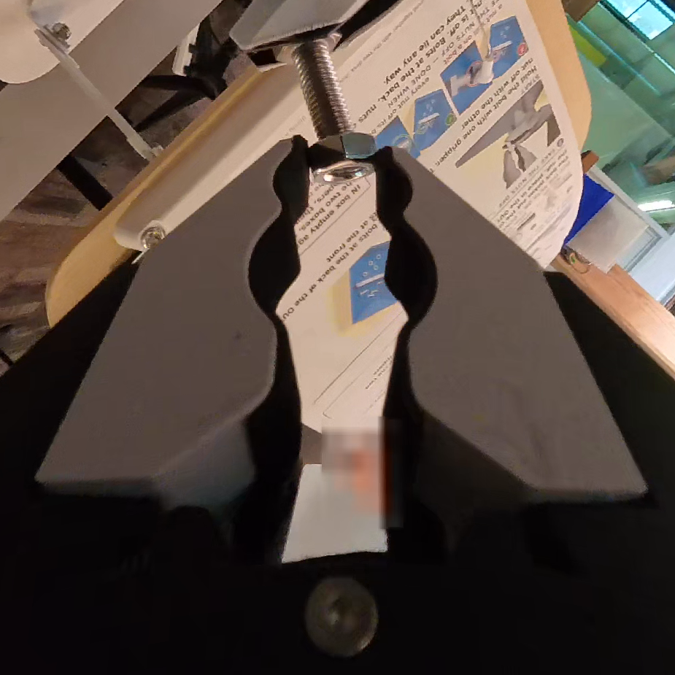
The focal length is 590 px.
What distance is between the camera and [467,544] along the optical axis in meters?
0.06

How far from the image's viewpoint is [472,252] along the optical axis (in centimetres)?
9.7

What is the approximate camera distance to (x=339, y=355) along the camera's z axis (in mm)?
409

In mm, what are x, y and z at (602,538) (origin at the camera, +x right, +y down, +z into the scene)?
(27, 19, 65)

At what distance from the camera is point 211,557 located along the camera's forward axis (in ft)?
0.20

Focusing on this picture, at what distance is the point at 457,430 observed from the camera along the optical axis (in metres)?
0.07

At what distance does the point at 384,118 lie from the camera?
31.1cm

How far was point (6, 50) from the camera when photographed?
336 millimetres

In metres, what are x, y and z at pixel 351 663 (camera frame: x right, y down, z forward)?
(0.001, 0.025, 0.054)

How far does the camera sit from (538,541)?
0.223ft

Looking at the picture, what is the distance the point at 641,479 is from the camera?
69 mm
